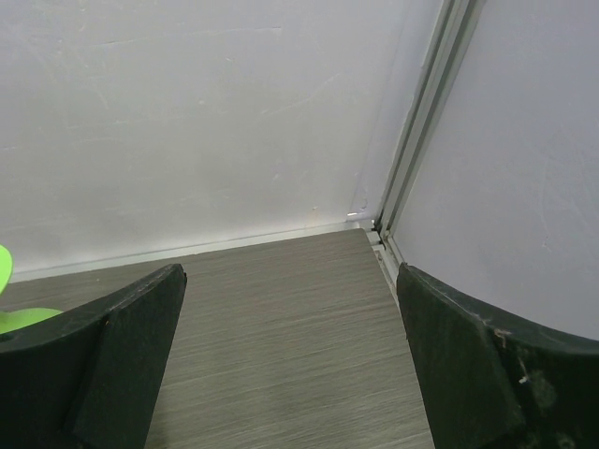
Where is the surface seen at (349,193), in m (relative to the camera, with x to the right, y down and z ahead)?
(0.091, -0.059, 0.610)

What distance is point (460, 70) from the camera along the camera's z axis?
1.415 feet

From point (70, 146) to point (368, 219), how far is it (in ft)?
1.549

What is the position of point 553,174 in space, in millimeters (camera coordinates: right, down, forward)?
(238, -50, 334)

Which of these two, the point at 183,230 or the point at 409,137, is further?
the point at 183,230

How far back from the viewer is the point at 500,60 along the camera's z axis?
1.219 ft

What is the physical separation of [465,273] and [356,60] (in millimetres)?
305

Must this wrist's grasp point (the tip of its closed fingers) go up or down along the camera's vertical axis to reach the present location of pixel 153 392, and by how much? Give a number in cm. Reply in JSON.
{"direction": "down", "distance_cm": 3.6}

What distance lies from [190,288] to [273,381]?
7.34 inches

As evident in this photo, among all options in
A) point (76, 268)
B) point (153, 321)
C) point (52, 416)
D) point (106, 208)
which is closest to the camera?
point (52, 416)

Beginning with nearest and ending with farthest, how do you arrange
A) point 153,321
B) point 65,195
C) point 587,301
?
point 153,321
point 587,301
point 65,195

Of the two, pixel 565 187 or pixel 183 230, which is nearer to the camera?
pixel 565 187

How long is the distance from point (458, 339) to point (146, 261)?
1.850 ft

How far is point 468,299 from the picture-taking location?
103mm

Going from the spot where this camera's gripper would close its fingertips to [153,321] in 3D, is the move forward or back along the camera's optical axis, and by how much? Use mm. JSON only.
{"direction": "back", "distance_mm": 30}

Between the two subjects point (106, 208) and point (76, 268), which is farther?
point (76, 268)

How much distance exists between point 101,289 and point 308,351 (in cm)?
32.1

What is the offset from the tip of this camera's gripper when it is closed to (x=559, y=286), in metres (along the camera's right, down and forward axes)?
(0.254, 0.037, 0.196)

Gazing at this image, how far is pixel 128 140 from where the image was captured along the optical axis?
1.462 ft

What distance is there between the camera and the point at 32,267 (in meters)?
0.566

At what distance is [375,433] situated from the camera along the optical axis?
0.439 m

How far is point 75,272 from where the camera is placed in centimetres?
56.5

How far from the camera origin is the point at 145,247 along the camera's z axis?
1.954 feet

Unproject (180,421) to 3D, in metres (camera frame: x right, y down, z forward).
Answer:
(-0.138, 0.232, 0.439)

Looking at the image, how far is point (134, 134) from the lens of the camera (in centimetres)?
44.0

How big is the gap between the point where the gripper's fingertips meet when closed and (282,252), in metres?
0.453

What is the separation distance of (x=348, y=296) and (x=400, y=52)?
1.105ft
